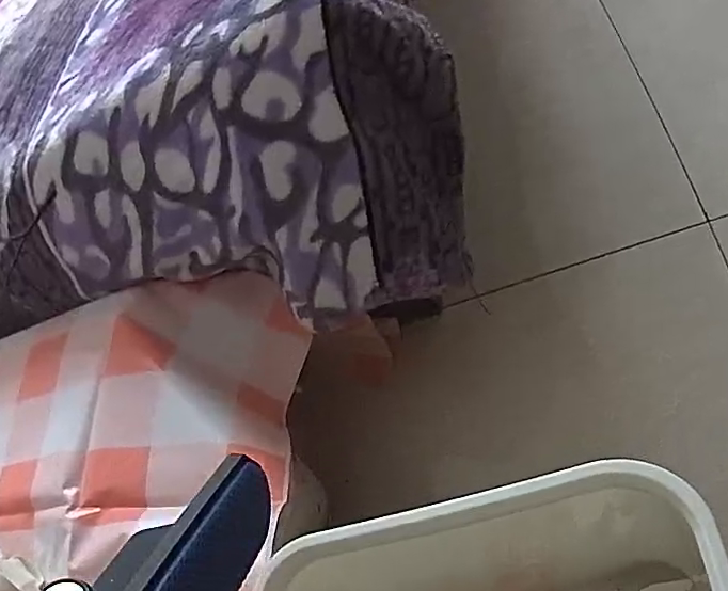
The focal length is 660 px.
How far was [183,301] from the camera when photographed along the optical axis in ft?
1.71

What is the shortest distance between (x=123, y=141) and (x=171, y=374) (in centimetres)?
17.0

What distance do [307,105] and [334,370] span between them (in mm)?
327

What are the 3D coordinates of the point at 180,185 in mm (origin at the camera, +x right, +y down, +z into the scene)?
(-133, -76, 455)

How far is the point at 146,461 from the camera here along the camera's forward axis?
40.2cm

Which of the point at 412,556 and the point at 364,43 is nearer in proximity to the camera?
the point at 412,556

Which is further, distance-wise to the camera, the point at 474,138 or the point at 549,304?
the point at 474,138

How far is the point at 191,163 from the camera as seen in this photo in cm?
44.2

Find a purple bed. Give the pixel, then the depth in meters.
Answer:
[110,96], 0.464 meters

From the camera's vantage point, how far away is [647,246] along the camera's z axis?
58.4 centimetres

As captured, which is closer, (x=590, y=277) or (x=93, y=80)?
(x=93, y=80)

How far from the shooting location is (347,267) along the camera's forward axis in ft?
1.54

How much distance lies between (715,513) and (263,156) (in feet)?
1.40

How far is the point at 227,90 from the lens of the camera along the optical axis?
16.55 inches

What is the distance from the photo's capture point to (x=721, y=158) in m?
0.59

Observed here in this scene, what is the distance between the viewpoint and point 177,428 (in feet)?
1.35

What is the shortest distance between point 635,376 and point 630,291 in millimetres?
86

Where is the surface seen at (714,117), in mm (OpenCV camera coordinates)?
(367, -194, 614)
